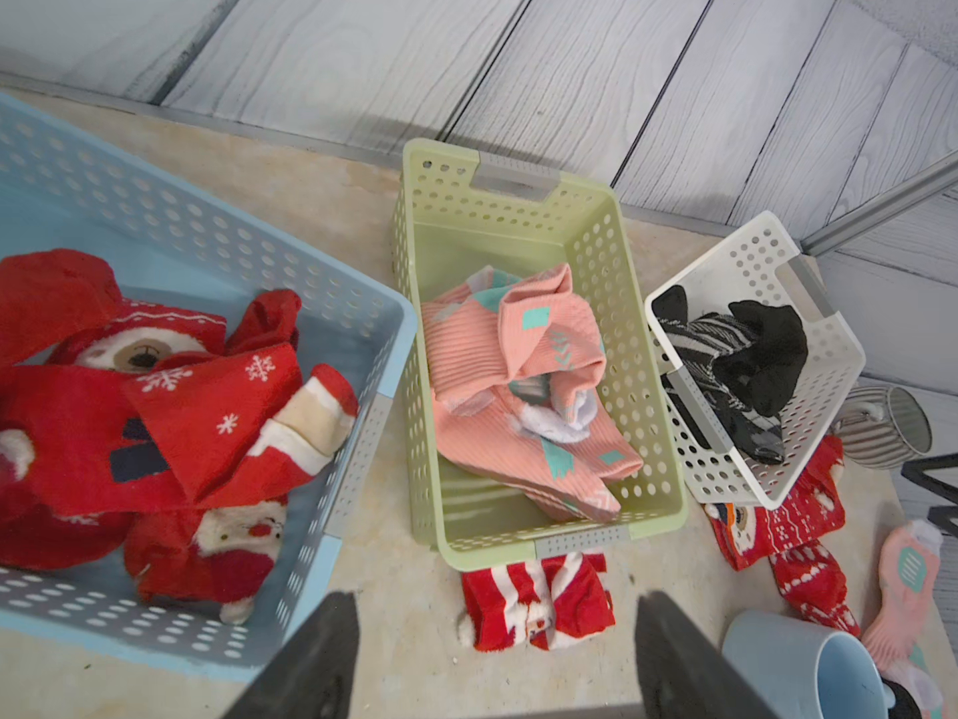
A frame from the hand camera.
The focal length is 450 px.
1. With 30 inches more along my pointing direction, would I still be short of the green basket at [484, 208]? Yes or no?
no
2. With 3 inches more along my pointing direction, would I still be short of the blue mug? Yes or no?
yes
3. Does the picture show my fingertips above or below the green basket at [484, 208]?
below
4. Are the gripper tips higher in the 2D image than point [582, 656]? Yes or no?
yes
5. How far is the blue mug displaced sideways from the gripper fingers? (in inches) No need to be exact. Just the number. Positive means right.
10
